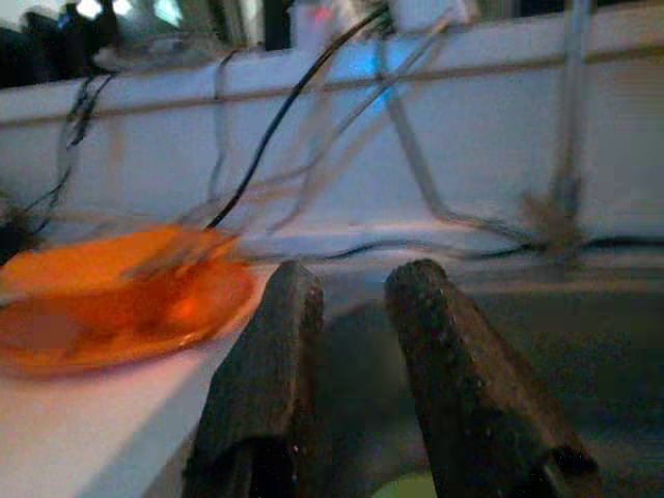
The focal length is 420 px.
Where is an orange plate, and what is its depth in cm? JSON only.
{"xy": [203, 300], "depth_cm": 38.0}
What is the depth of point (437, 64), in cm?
41.0
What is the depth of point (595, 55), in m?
0.388
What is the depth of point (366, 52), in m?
0.418
